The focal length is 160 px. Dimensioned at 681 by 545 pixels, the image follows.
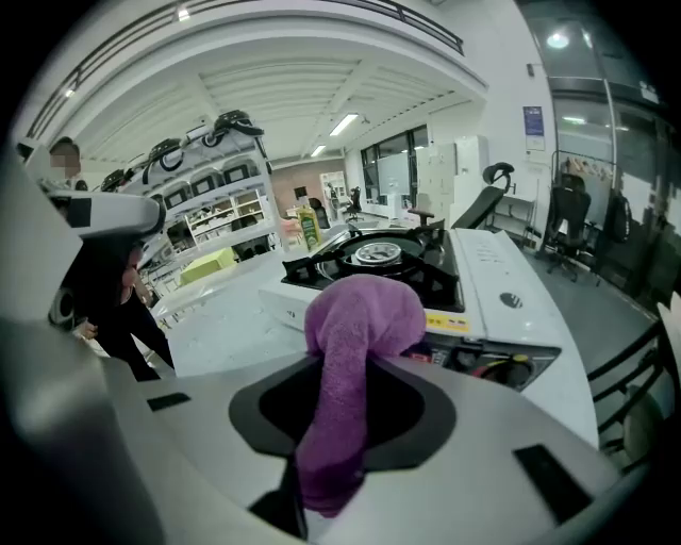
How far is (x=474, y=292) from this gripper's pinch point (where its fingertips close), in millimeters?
134

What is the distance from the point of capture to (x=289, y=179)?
16.538 feet

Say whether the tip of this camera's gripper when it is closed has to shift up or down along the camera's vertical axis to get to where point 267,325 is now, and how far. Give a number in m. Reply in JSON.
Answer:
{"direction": "down", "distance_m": 0.035}

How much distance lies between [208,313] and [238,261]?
214.9cm

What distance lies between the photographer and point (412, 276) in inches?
7.03

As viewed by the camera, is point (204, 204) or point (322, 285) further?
point (204, 204)

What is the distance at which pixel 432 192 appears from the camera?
2.71m

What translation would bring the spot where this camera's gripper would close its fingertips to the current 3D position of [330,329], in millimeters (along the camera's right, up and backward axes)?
(-2, 19, 10)

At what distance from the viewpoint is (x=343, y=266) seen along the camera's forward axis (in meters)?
0.21

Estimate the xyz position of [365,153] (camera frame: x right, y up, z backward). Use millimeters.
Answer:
(739, 4380, -5035)

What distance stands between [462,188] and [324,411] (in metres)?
3.20

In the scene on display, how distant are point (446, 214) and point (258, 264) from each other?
317.5 centimetres

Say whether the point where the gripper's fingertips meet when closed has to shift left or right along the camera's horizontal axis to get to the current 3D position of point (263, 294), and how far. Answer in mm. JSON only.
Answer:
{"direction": "left", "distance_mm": 108}

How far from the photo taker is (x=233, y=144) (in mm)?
1063

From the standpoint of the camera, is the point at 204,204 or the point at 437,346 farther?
the point at 204,204

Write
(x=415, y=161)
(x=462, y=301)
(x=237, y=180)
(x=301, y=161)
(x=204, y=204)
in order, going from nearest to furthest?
1. (x=462, y=301)
2. (x=237, y=180)
3. (x=204, y=204)
4. (x=415, y=161)
5. (x=301, y=161)

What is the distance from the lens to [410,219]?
12.769ft

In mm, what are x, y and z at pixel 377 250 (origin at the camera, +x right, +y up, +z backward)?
(51, 37, -252)

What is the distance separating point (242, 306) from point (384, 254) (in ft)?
1.03

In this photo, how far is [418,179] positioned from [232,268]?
3640 mm

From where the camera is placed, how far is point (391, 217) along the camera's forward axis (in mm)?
4369

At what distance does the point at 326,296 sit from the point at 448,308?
0.336ft

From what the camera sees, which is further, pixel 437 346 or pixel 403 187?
pixel 403 187

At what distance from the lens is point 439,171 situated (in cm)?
239.5

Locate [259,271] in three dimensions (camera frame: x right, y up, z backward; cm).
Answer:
(-26.8, 0.6, -46.5)

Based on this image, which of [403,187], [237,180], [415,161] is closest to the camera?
[237,180]

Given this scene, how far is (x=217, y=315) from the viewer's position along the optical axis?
11.69 inches
